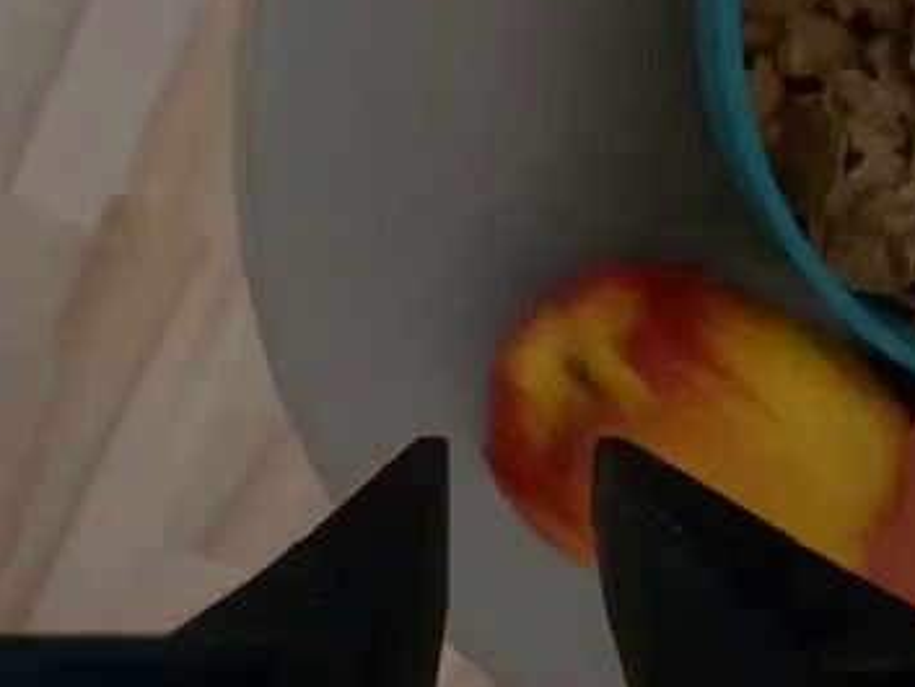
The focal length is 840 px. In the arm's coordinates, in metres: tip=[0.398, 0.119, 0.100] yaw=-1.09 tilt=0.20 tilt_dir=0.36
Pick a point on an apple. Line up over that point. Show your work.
Apple: at (651, 364)
Where the gripper would land: (504, 388)
Gap right in the image ≈ 0.027 m
Gap up in the image ≈ 0.008 m
Image right, in the arm's axes = (cos(yaw), sin(yaw)) = (cos(-1.09), sin(-1.09)) = (0.462, -0.887)
Image up, in the arm's axes = (-sin(yaw), cos(yaw)) = (0.887, 0.462)
Move = gap right × image right + gap up × image up = 0.027 × (0.462, -0.887) + 0.008 × (0.887, 0.462) = (0.020, -0.020) m
New position = tip + move = (0.398, 0.119) + (0.020, -0.020) = (0.418, 0.099) m
Length of the move = √(0.020² + (-0.020)²) = 0.028 m
Lined up before moving (within 0.02 m)? 0.028 ≥ 0.02, so no
